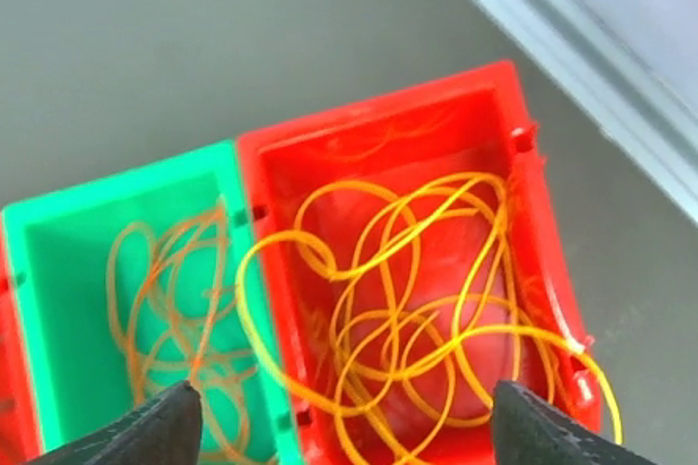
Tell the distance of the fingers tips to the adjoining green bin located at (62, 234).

approximately 20.9 cm

